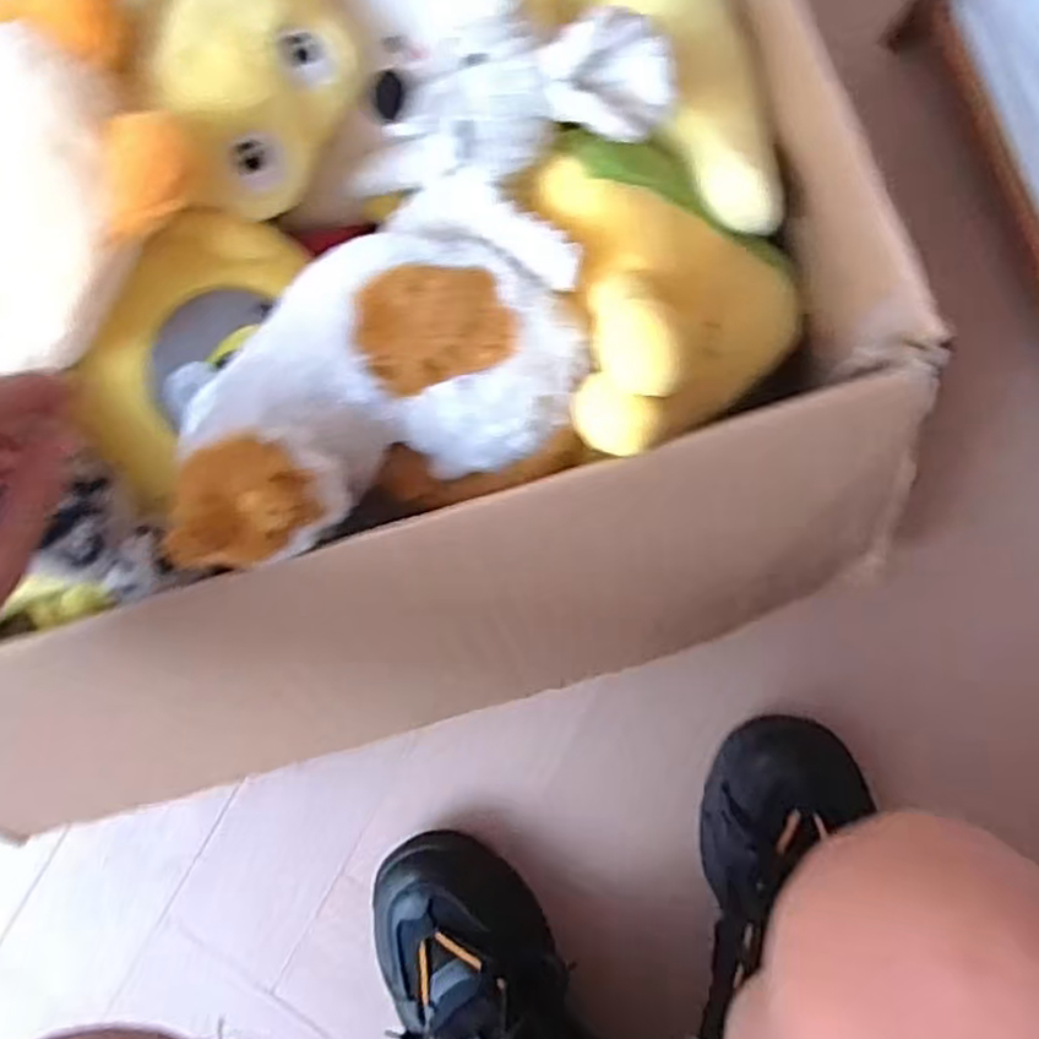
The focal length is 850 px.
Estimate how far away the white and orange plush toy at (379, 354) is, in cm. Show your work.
Opposite edges: (167, 526), (588, 354)
Actual span ≈ 23.0 cm
Span in pixels = √((588 - 167)² + (526 - 354)²) = 455 px
Distance = focal length × actual span / span in pixels = 850 × 23.0 / 455 = 43.0 cm
